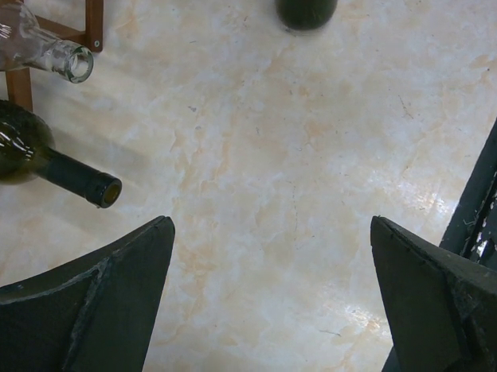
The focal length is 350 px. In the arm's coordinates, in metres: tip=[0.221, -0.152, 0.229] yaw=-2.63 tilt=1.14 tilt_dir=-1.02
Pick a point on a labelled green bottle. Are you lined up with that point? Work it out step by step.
Labelled green bottle: at (305, 6)
Going straight down, the gripper lands at: (289, 255)
Error right in the picture ≈ 0.023 m
Error up in the picture ≈ 0.264 m
Picture right, in the arm's axes = (cos(yaw), sin(yaw)) = (cos(-2.63), sin(-2.63)) = (-0.872, -0.490)
Picture up, in the arm's axes = (-sin(yaw), cos(yaw)) = (0.490, -0.872)
Move = error right × picture right + error up × picture up = 0.023 × (-0.872, -0.490) + 0.264 × (0.490, -0.872) = (0.109, -0.241) m
Target = tip + move = (0.221, -0.152) + (0.109, -0.241) = (0.330, -0.393) m
Length of the move = √(0.109² + (-0.241)²) = 0.265 m
Lined up (within 0.02 m)? 0.265 ≥ 0.02, so no
